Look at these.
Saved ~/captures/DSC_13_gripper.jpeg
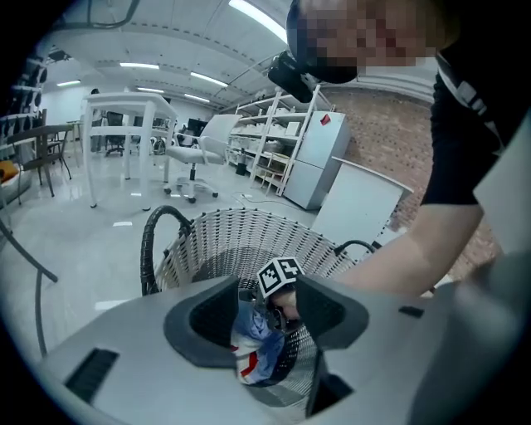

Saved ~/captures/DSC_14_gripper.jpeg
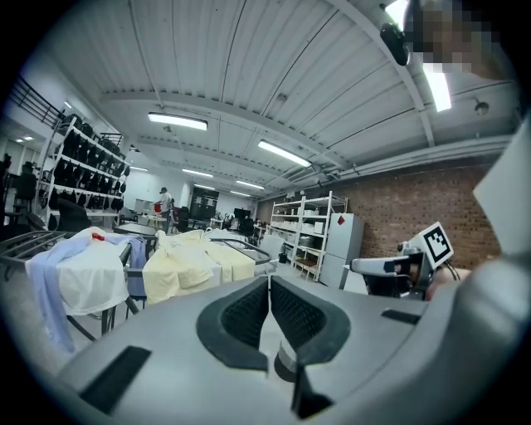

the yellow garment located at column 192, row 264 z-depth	0.4 m
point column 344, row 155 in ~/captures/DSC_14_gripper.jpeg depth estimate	2.5 m
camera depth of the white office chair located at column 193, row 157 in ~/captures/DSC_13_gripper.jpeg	0.9 m
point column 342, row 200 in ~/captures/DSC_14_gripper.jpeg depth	2.7 m
